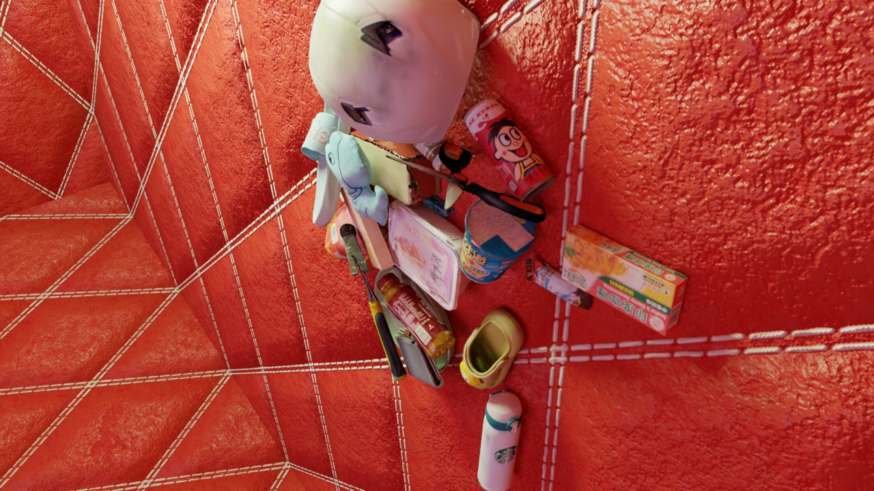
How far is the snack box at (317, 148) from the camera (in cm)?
120.6
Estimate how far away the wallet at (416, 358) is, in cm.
118.9
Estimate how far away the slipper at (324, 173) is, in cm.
110.9
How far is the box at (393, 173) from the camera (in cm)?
101.5
